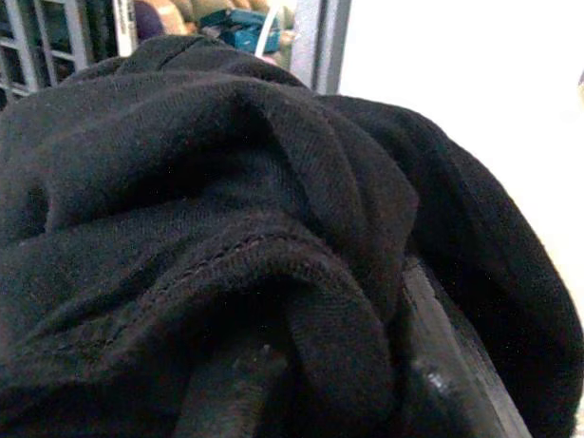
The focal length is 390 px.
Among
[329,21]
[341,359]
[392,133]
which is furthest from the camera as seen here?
[329,21]

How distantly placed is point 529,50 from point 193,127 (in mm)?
599

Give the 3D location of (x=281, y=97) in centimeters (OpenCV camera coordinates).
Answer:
(-0.2, -1.9, 6.0)

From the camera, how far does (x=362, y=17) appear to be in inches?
24.37

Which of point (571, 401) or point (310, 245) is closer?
point (310, 245)

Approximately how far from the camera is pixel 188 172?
0.067 m

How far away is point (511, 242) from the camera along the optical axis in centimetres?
7.8

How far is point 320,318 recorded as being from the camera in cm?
5.5

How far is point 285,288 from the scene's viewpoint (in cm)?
5.7

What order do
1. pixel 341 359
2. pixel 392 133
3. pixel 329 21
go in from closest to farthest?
pixel 341 359
pixel 392 133
pixel 329 21

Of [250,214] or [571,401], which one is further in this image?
[571,401]

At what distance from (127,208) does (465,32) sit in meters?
0.612

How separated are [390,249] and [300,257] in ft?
0.061

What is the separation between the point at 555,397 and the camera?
0.085 meters

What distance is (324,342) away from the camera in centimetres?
5.5

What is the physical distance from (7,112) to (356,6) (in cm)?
64.6

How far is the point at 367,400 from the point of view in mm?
56

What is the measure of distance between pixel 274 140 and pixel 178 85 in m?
0.019

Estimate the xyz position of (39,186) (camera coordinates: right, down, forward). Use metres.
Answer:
(-0.047, -0.006, 0.072)

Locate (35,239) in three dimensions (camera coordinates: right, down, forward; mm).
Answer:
(-46, 4, 70)

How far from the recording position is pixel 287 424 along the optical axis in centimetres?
5.9

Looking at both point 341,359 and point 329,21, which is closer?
point 341,359
